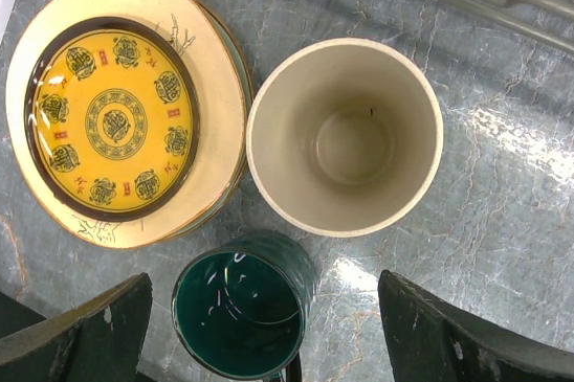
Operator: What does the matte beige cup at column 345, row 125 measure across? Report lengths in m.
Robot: I'd estimate 0.086 meters.
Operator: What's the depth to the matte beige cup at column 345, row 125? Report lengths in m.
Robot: 0.303 meters from the camera.
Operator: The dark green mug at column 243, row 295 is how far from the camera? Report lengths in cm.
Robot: The depth is 34.2 centimeters.
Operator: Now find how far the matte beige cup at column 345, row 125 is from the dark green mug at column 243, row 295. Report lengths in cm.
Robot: Roughly 15.8 centimeters.
